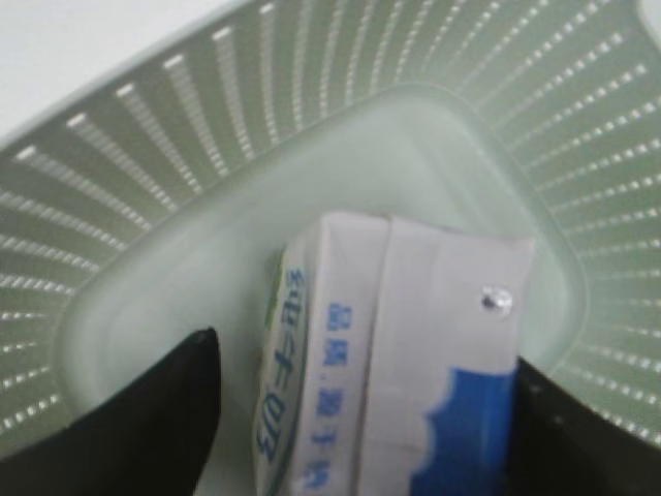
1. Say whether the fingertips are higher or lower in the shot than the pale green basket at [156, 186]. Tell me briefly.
The fingertips are lower in the shot.
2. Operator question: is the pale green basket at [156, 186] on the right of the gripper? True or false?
false
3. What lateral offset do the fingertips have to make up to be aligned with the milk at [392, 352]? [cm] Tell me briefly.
My estimate is 0.7 centimeters right.
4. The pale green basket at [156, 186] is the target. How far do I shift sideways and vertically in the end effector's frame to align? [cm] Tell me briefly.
Move the gripper 5.7 centimeters left and 3.1 centimeters up.
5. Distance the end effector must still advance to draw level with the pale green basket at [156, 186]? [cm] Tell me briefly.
5.0 centimeters forward.
